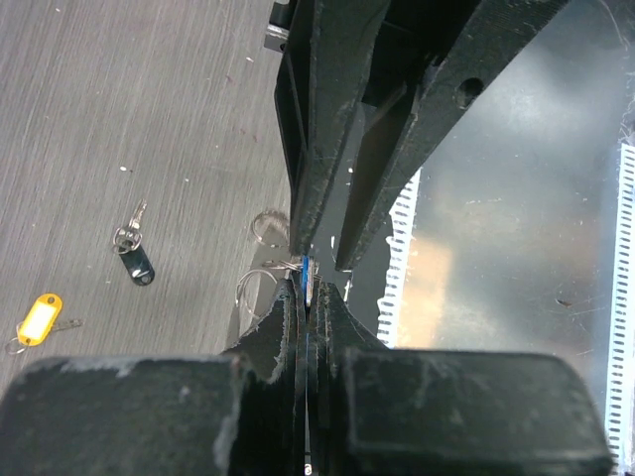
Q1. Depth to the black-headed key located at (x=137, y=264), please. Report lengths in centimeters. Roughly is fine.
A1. 38

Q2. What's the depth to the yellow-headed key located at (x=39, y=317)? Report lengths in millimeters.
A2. 351

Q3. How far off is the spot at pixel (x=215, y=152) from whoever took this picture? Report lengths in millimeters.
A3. 418

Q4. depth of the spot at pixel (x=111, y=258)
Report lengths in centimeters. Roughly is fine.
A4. 38

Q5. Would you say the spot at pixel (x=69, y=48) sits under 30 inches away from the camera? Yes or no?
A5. Yes

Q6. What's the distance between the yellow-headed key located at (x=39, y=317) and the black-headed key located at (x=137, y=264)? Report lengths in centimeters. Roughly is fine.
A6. 9

